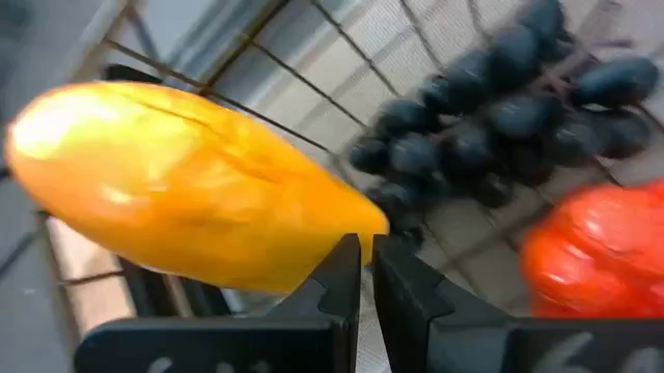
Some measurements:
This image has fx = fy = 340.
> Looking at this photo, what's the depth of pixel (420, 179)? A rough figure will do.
I'd say 14cm.
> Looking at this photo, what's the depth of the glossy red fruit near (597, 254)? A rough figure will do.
I'd say 10cm.
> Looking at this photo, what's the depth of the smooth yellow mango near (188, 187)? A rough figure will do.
I'd say 9cm.
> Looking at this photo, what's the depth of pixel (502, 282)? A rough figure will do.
I'd say 16cm.
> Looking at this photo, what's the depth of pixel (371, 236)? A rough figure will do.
I'd say 11cm.
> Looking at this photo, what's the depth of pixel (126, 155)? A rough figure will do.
I'd say 9cm.
